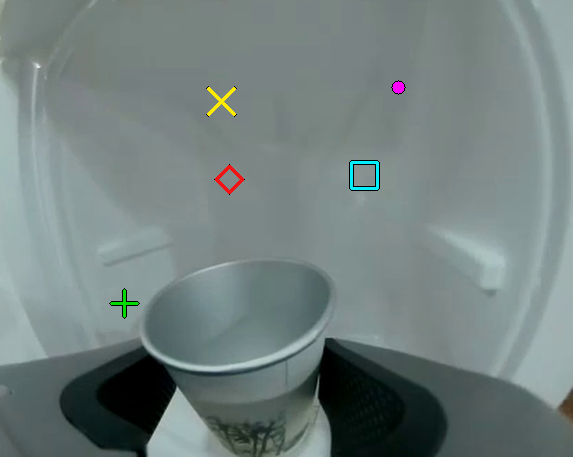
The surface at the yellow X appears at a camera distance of 207 mm.
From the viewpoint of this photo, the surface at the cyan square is 198 mm away.
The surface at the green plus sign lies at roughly 144 mm from the camera.
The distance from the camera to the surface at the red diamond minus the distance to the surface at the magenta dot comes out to 59 mm.
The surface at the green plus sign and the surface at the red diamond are 170 mm apart.
